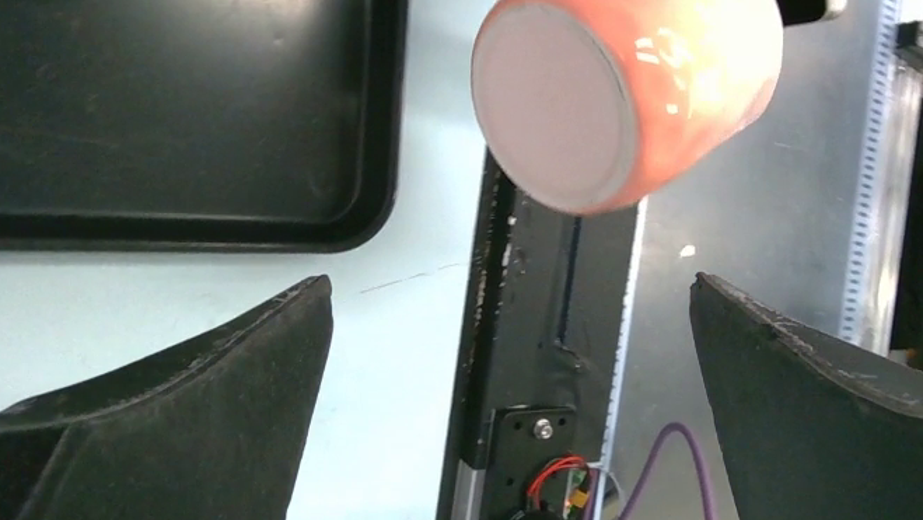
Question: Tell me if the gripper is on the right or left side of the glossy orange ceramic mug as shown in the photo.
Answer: left

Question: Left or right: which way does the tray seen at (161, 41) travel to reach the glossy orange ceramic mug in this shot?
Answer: right

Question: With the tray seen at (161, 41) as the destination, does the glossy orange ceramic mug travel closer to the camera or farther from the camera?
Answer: farther

